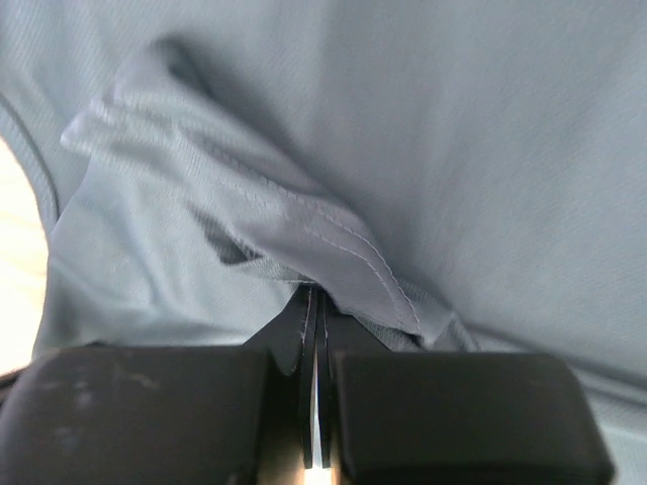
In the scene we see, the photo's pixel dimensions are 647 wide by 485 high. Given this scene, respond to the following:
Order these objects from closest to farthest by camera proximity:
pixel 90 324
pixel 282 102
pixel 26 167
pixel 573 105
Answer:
pixel 573 105 → pixel 282 102 → pixel 26 167 → pixel 90 324

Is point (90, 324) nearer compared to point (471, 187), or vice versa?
point (471, 187)

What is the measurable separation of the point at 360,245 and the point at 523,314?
59mm

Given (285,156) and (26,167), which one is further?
(26,167)

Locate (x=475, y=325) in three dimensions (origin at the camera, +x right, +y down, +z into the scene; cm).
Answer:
(5.3, 2.9, 13.8)

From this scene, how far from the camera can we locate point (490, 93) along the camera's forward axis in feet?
0.334

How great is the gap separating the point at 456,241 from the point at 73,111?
0.482 feet

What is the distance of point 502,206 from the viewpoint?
0.115 metres

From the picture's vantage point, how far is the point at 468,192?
117mm

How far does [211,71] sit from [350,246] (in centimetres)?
7.0

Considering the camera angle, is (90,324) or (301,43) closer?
(301,43)

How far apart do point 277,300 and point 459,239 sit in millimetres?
74

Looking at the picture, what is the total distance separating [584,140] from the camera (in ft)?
0.328

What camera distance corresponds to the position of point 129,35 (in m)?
0.126

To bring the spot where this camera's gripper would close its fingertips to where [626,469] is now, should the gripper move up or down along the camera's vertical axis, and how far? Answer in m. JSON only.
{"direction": "down", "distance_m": 0.065}

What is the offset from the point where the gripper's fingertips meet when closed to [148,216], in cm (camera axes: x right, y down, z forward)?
(-6.5, -2.8, 0.2)

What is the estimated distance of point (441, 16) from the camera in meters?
0.097

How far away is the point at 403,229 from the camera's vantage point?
12.9 centimetres

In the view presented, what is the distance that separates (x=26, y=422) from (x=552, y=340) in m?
0.143

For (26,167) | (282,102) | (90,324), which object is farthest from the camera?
(90,324)

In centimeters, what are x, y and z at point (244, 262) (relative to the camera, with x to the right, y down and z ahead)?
(-3.0, 0.7, 14.8)

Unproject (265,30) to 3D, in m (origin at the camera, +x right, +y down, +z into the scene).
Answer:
(-0.017, -0.060, 0.112)

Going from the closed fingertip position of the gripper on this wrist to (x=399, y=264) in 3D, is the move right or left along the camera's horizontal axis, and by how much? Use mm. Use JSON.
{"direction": "right", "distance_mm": 28}

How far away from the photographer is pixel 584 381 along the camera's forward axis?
5.27 inches

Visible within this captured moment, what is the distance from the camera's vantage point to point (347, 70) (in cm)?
11.0

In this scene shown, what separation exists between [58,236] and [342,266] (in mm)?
133

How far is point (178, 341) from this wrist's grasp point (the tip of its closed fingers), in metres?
0.086
